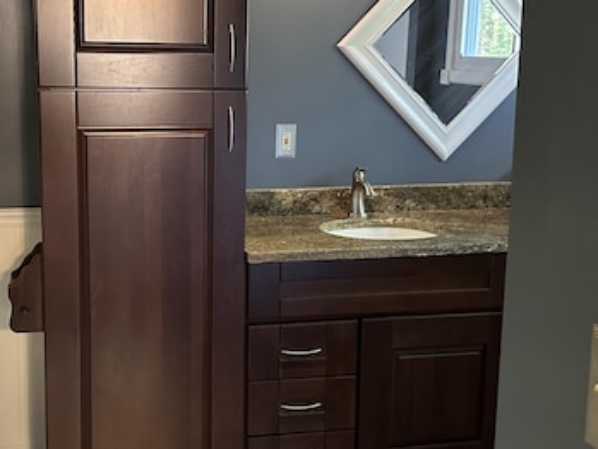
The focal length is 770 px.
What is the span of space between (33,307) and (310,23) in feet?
4.75

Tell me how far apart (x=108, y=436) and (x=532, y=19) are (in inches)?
76.4

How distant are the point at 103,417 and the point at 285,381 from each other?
0.58 m

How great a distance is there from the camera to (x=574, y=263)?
823mm

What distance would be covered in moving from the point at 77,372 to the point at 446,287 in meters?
1.21

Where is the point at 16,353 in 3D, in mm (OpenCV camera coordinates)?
(-1048, 482, 2786)

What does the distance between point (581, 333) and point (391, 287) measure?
5.63 ft

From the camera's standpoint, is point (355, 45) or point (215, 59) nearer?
point (215, 59)

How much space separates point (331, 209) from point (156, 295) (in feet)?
3.01

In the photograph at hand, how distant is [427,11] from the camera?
304 cm

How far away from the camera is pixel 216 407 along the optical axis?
2.45 metres

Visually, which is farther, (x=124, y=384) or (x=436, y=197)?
(x=436, y=197)

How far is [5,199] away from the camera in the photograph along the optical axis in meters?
2.67

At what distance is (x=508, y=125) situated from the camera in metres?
3.28

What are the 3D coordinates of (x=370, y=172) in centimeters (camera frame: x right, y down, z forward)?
(28, -21, 308)

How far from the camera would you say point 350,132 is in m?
3.01

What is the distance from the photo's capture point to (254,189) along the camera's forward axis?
2.92 m

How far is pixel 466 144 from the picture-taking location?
126 inches

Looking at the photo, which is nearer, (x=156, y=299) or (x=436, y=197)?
(x=156, y=299)

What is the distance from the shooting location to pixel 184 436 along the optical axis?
8.03ft

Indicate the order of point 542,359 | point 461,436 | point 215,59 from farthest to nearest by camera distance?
point 461,436 → point 215,59 → point 542,359

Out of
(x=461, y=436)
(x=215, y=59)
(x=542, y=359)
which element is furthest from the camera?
(x=461, y=436)

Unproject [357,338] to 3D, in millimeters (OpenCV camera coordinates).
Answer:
(181, 364, 2544)
